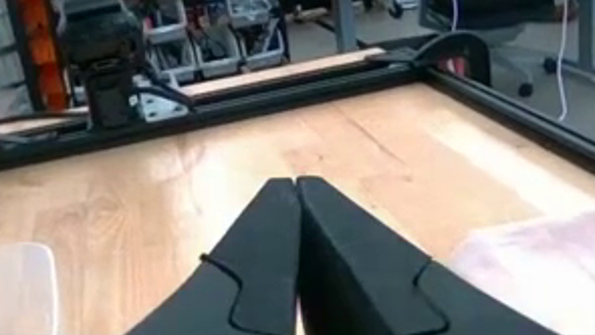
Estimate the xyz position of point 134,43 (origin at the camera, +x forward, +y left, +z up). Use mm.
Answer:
(690, 180, 136)

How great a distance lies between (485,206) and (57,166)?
16.85 inches

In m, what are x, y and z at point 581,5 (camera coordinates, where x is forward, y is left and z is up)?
(2.943, -1.249, 0.724)

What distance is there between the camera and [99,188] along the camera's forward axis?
0.607 meters

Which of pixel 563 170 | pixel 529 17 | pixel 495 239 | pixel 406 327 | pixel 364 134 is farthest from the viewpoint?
pixel 529 17

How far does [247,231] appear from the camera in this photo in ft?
0.273

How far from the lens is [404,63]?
776 mm

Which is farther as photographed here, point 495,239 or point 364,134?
point 364,134

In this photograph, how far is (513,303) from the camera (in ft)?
1.243

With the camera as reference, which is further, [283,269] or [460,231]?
[460,231]

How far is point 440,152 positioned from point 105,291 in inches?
12.35

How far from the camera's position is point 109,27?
25.82 inches

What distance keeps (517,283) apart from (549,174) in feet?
0.563

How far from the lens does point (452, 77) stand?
0.734 metres

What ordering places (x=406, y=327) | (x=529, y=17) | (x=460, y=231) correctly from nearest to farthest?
(x=406, y=327) < (x=460, y=231) < (x=529, y=17)

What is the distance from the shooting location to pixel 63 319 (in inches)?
16.75

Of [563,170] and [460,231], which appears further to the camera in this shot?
[563,170]

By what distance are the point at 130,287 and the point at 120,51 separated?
32.2 centimetres

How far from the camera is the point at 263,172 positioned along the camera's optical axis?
600mm

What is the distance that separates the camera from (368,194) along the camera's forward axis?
53.8 cm

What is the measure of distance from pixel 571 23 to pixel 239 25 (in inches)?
70.14

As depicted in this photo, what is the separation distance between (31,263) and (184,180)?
0.528 feet

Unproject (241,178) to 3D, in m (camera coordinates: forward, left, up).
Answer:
(0.592, 0.053, -0.009)
